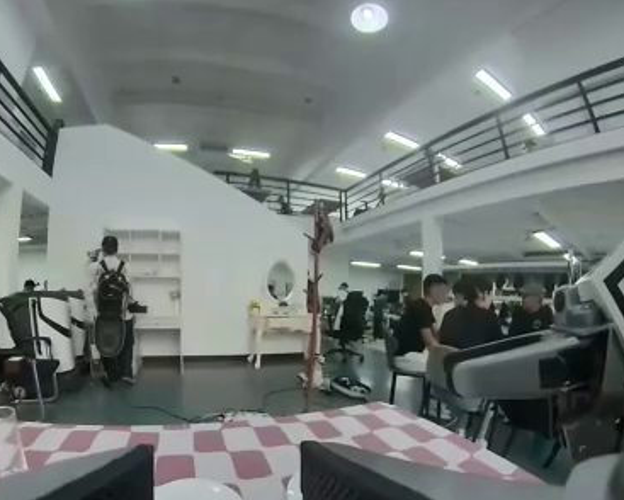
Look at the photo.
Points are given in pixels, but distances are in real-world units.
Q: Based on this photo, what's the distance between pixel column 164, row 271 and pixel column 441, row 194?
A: about 4.321 meters
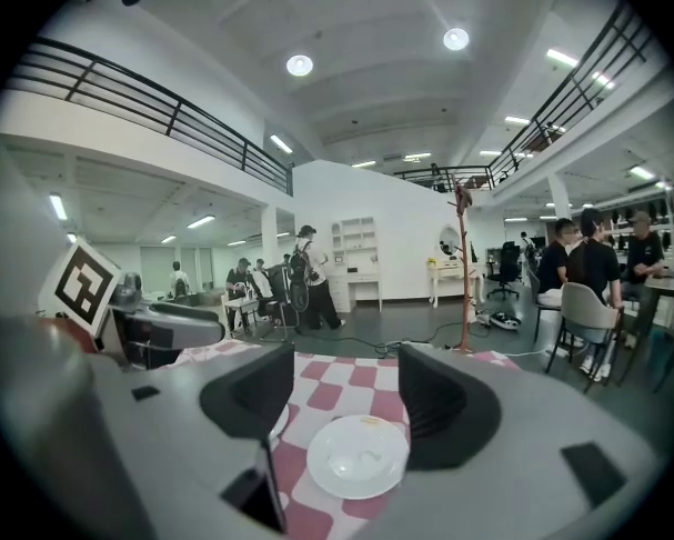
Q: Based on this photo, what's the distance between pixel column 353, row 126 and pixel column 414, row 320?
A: about 6.581 meters
